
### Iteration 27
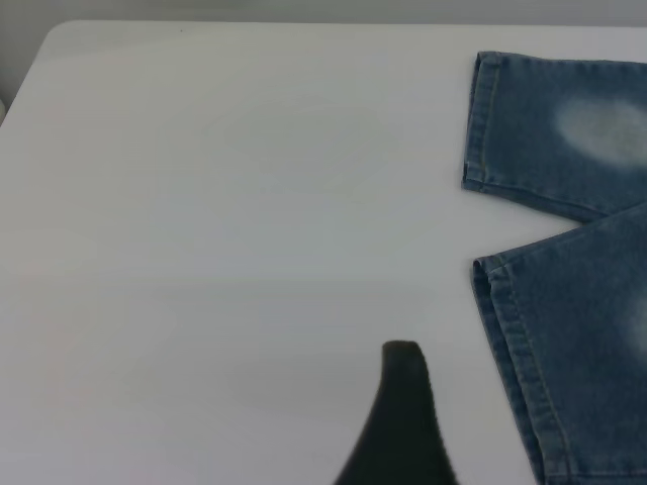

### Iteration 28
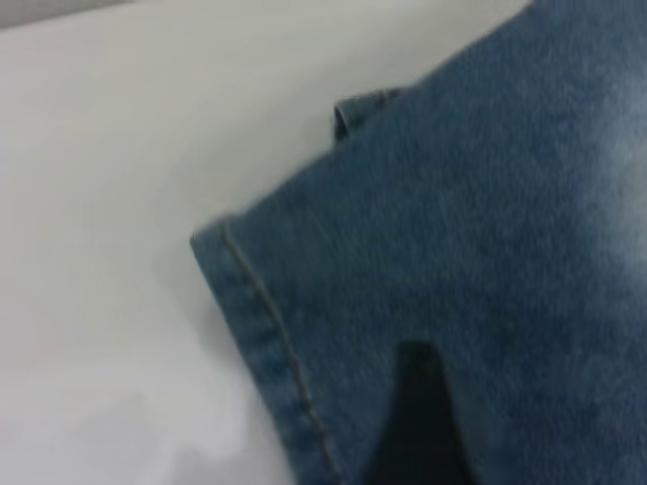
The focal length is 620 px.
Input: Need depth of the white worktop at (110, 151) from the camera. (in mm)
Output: approx. 240 millimetres
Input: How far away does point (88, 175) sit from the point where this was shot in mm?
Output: approx. 237 millimetres
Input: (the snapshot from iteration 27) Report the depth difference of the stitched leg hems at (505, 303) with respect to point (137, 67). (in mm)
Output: approx. -177 millimetres
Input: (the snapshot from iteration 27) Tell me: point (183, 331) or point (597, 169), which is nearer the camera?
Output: point (183, 331)
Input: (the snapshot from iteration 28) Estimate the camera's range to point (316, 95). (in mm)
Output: approx. 249 millimetres
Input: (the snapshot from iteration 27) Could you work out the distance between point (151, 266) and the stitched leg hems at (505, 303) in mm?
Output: approx. 279 millimetres
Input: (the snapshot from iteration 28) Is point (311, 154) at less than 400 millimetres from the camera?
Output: yes
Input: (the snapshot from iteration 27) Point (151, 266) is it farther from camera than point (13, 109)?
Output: no
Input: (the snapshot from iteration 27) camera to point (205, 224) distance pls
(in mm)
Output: approx. 523 millimetres
